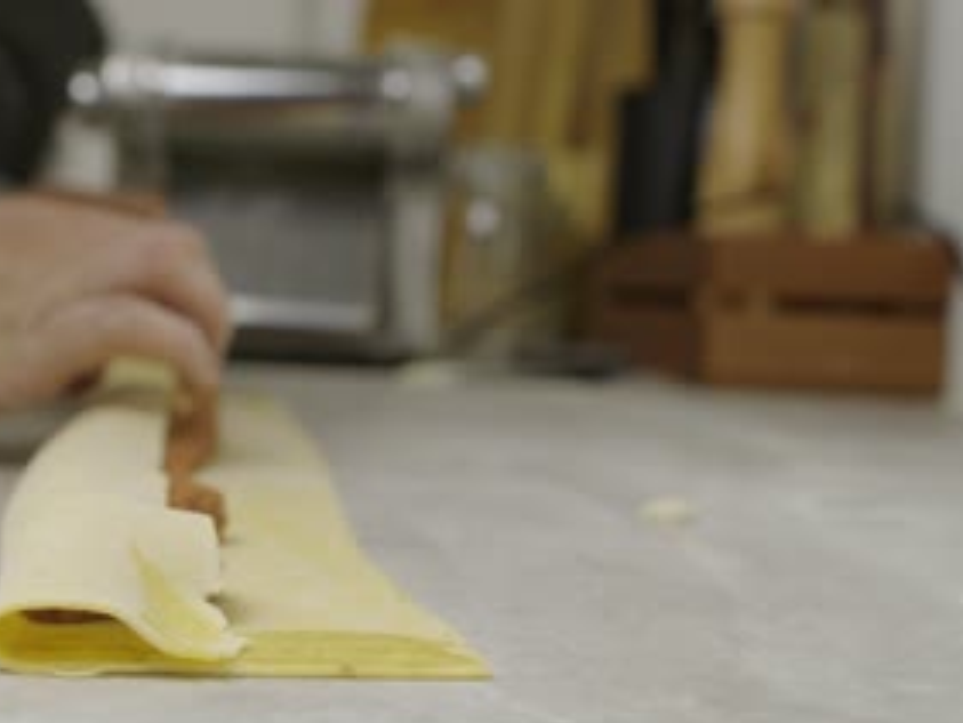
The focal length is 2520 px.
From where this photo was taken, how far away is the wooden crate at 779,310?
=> 127.6 centimeters
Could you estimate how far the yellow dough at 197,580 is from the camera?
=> 59.0 centimeters
